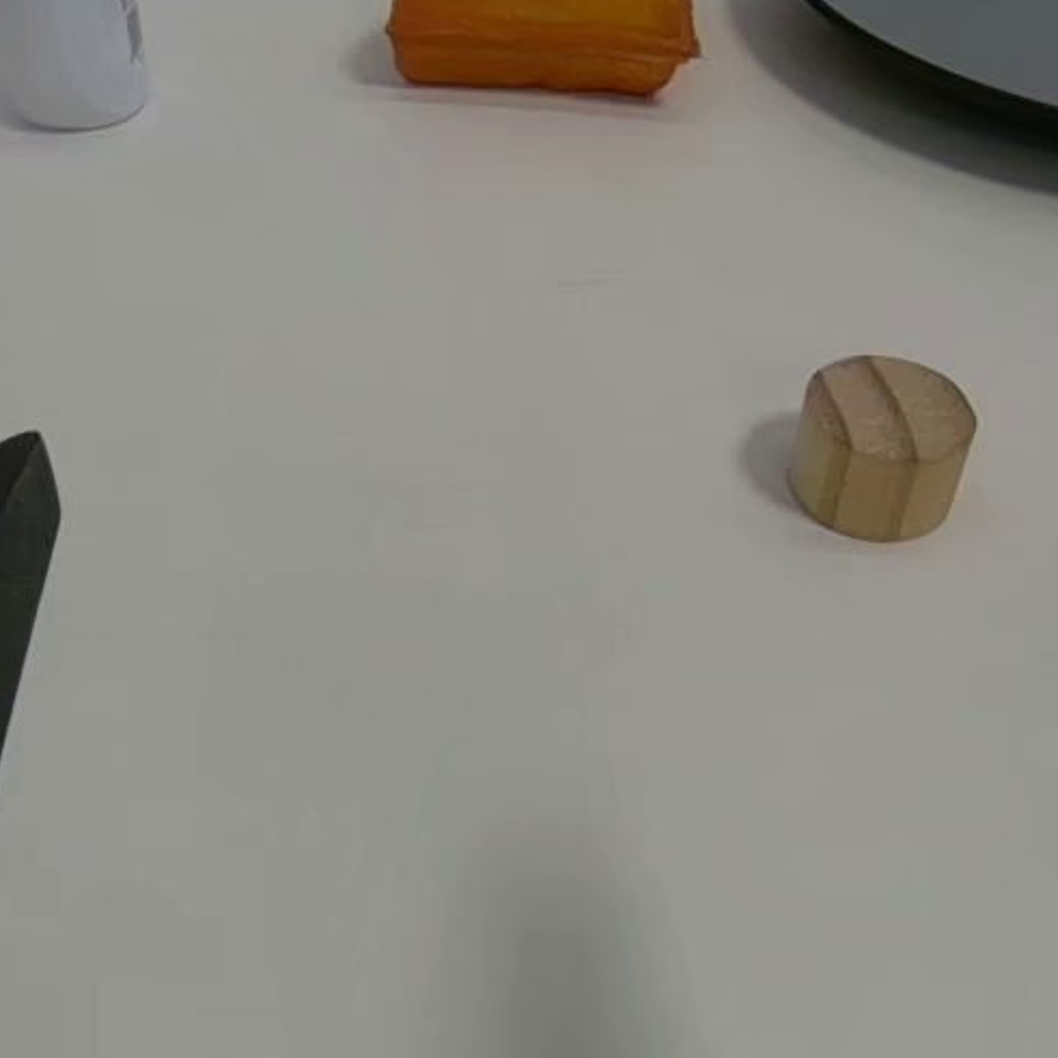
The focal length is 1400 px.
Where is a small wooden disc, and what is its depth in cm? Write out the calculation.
Location: (888, 419)
Endpoints: (863, 536), (901, 360)
Size in pixels = sqrt((901 - 863)^2 + (536 - 360)^2) = 180 px
Actual size ≈ 3.5 cm
Depth = focal length * actual size / size in pixels = 1400 * 3.5 / 180 = 27.2 cm
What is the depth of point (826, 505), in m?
0.26
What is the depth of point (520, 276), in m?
0.33
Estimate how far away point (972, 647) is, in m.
0.24
